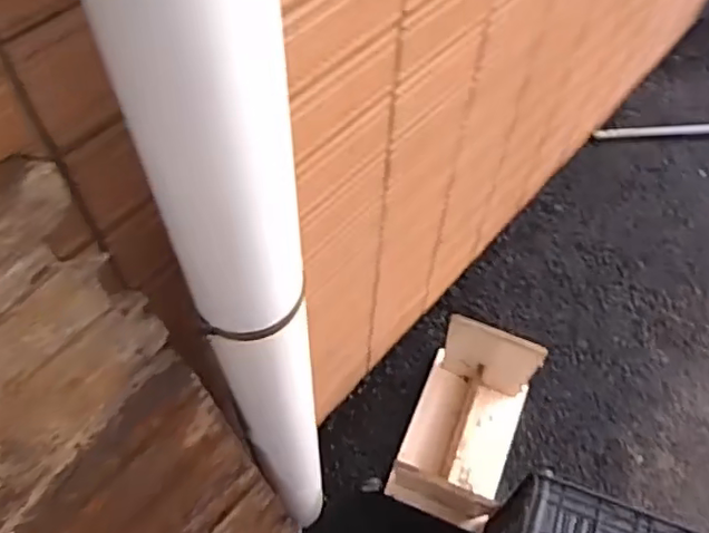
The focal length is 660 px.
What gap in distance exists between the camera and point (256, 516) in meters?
0.983

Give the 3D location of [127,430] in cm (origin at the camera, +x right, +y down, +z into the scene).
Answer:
(-21.9, 15.9, 65.2)

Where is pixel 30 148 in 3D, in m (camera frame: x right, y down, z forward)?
(-0.219, -0.080, 0.453)

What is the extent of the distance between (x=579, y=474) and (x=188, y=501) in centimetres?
92.6

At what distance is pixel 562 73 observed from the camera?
1300 mm

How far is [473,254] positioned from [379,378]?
378 mm

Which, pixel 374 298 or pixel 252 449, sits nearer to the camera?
pixel 252 449

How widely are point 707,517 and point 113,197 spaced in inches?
54.84

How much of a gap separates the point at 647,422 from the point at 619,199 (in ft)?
1.990

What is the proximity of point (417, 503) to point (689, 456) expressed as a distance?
610mm

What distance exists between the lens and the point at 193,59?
380 mm

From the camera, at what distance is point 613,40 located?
144.3cm

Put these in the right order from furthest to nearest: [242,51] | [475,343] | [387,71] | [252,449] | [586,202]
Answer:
[586,202] → [475,343] → [252,449] → [387,71] → [242,51]

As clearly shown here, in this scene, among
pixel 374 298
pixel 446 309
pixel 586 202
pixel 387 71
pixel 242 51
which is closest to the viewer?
pixel 242 51

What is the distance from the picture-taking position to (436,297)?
1566 mm

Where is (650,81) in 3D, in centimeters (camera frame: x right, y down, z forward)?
(87.4, -54.5, 193.0)

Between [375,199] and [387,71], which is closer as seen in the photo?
[387,71]

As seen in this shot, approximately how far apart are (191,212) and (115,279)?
0.149 m

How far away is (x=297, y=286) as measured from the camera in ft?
2.083

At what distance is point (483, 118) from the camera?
1113 mm

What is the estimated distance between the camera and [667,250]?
5.568 ft

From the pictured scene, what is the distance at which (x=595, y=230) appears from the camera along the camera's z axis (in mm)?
1716
